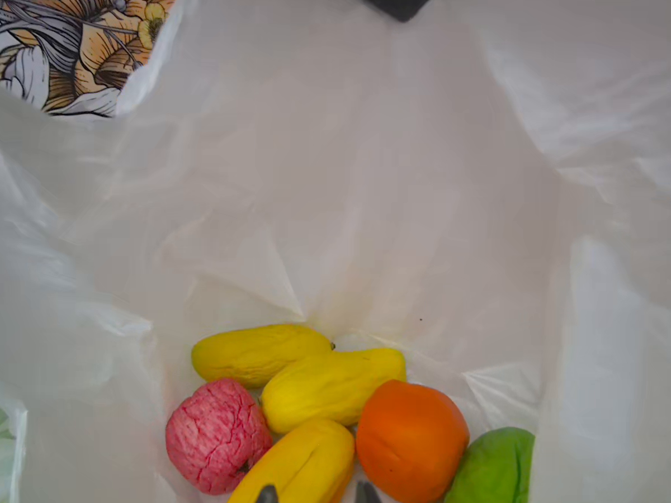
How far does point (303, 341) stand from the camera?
32.9 cm

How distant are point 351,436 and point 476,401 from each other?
0.123 metres

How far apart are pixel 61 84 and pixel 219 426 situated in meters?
0.437

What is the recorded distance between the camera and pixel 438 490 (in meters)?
0.229

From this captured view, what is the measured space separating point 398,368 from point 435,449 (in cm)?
8.7

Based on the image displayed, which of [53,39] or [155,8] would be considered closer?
[53,39]

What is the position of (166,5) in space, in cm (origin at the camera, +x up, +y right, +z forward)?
(29.8, -22.4, 51.4)

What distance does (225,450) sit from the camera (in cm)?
22.6

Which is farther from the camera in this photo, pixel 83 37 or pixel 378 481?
pixel 83 37

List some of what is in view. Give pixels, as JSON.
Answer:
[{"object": "plastic bag", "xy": [371, 165]}]

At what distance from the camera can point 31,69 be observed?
0.423m

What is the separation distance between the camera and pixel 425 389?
26.4 centimetres

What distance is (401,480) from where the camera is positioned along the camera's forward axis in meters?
0.231

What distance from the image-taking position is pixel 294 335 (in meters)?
0.332

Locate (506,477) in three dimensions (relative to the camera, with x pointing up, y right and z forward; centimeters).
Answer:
(-12.3, 9.8, 21.1)

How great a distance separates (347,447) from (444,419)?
0.067m

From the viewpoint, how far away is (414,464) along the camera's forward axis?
0.228 m
